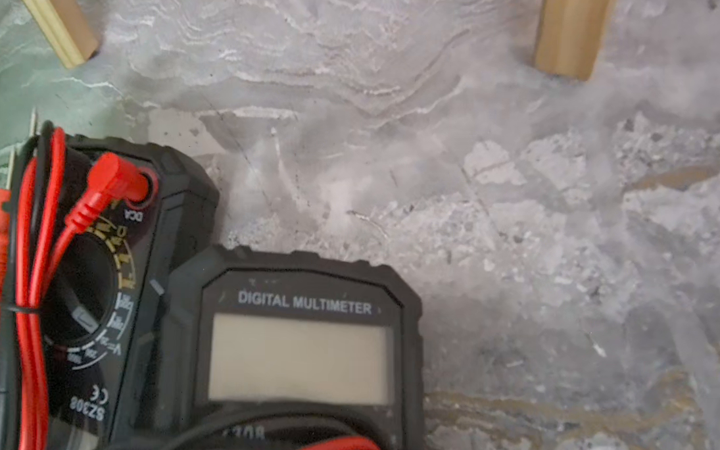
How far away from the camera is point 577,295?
0.130m

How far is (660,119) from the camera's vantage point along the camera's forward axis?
0.446ft

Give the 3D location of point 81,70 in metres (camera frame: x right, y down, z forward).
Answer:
(-0.123, -0.064, 0.182)

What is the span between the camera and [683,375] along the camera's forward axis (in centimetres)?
12.3

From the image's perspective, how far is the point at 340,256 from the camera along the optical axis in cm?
14.5

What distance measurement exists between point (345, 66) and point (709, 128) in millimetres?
101

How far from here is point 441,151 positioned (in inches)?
5.72

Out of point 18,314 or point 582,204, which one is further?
point 582,204

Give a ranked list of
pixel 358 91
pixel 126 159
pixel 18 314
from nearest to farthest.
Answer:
pixel 18 314 → pixel 126 159 → pixel 358 91

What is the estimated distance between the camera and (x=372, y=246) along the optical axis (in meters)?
0.143

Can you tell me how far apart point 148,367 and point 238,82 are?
3.99 inches

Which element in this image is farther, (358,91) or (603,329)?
(358,91)

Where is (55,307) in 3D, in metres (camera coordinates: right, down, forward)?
(-0.093, 0.023, 0.120)

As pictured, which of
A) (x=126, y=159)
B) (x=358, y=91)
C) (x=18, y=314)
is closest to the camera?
(x=18, y=314)

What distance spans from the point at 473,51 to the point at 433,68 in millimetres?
12

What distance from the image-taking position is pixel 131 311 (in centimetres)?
12.0

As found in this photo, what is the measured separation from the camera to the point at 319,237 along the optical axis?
147mm

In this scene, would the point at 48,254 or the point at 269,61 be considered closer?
the point at 48,254

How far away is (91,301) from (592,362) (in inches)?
5.62

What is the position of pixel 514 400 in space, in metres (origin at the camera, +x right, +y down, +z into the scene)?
(0.041, 0.046, 0.128)

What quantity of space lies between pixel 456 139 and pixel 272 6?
0.084m

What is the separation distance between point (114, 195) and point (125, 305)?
0.031 m

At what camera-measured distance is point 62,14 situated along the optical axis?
6.29 inches
